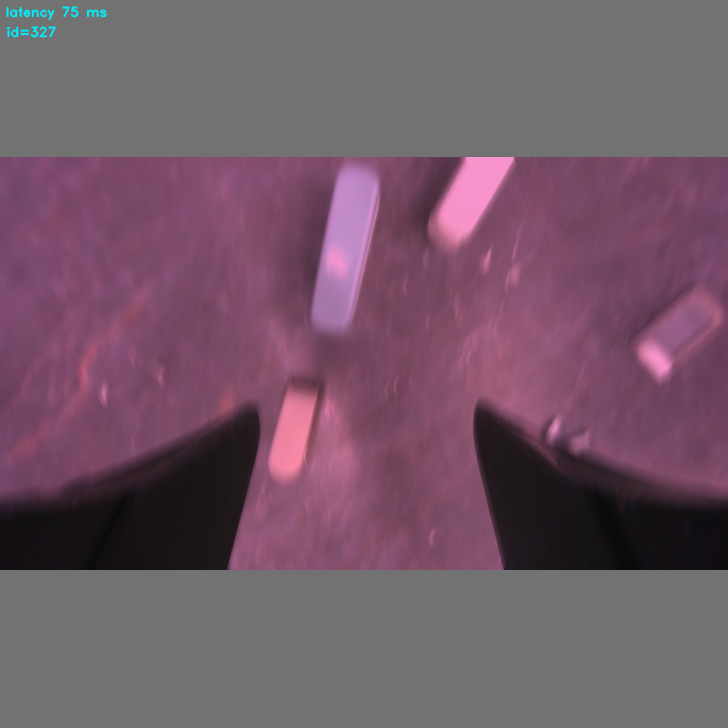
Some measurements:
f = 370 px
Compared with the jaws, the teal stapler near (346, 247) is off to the left.
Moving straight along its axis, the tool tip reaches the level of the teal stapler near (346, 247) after 12.6 centimetres.
